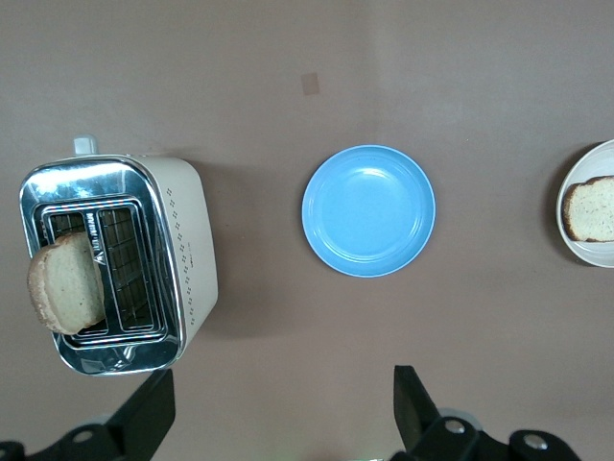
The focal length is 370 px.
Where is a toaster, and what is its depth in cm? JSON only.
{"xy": [139, 206], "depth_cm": 38.9}
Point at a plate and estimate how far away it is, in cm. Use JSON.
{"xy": [369, 197], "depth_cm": 56.1}
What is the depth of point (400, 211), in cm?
56.5
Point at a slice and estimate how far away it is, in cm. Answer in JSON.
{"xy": [64, 282], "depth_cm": 38.2}
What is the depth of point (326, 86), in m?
0.54
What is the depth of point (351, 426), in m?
0.65
